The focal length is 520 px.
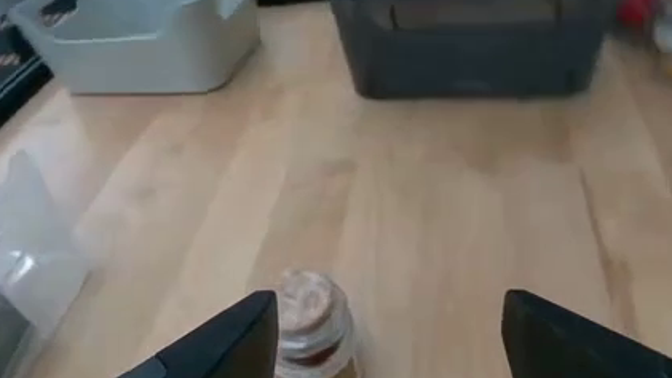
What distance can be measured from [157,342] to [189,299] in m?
0.03

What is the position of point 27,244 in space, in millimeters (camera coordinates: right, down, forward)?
(-164, 30, 273)

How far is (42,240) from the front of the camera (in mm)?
282

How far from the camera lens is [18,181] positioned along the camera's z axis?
265 mm

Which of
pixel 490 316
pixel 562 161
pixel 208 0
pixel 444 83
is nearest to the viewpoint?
pixel 490 316

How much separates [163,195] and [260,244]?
0.10m

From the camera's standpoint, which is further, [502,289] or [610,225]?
[610,225]

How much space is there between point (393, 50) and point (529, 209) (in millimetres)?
150

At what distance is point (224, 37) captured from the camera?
465 millimetres

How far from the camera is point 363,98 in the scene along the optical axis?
0.42 meters

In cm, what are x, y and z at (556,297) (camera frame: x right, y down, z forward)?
(10.9, 5.4, 25.2)

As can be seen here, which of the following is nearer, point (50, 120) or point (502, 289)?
point (502, 289)

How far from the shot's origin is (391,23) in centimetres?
36.1

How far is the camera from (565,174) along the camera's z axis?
31.9 centimetres

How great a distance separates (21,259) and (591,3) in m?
0.36

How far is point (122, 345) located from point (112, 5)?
0.42 meters

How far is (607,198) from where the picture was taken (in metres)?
0.30

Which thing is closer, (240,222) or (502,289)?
(502,289)

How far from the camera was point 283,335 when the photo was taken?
0.650 feet

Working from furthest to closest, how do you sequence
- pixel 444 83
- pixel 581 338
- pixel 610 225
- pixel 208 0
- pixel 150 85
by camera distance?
1. pixel 150 85
2. pixel 208 0
3. pixel 444 83
4. pixel 610 225
5. pixel 581 338

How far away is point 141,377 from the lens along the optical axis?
0.07m

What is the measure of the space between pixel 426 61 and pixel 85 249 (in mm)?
266

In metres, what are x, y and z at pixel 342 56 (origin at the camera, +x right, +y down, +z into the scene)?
(0.006, -0.120, 0.484)
